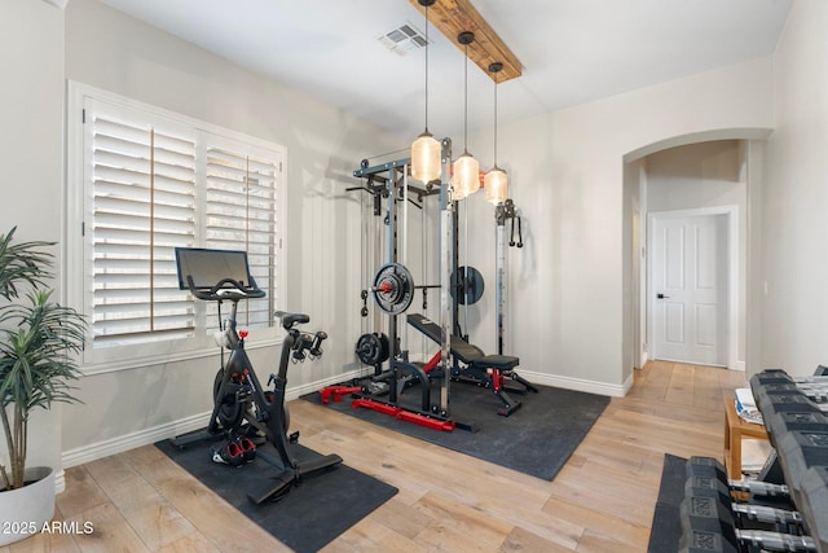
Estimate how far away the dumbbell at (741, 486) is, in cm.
125.0
